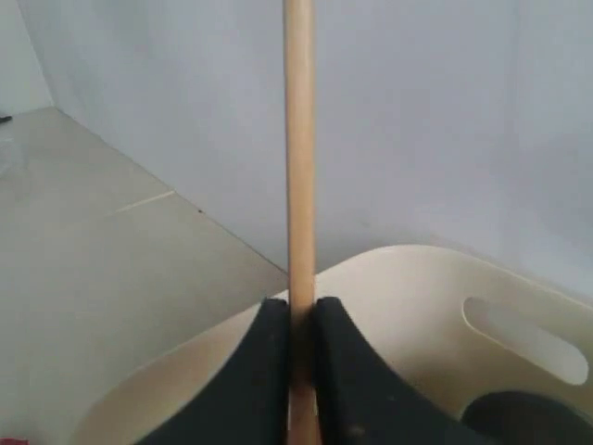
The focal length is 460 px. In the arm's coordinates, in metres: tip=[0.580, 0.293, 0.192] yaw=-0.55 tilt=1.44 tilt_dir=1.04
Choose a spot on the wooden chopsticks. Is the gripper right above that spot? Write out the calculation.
Wooden chopsticks: pixel (299, 139)
Going straight down, the gripper lands at: (300, 332)
Offset right in the picture ≈ 0.007 m
Offset up in the picture ≈ 0.006 m
Picture right, in the arm's axes = (cos(yaw), sin(yaw)) = (cos(-0.55), sin(-0.55)) = (0.853, -0.523)
Picture up, in the arm's axes = (-sin(yaw), cos(yaw)) = (0.523, 0.853)
Move = offset right × picture right + offset up × picture up = 0.007 × (0.853, -0.523) + 0.006 × (0.523, 0.853) = (0.009, 0.001) m
Target = tip + move = (0.580, 0.293) + (0.009, 0.001) = (0.589, 0.294) m
Length of the move = √(0.009² + 0.001²) = 0.009 m
Lined up (within 0.02 m)? 0.009 < 0.02, so yes
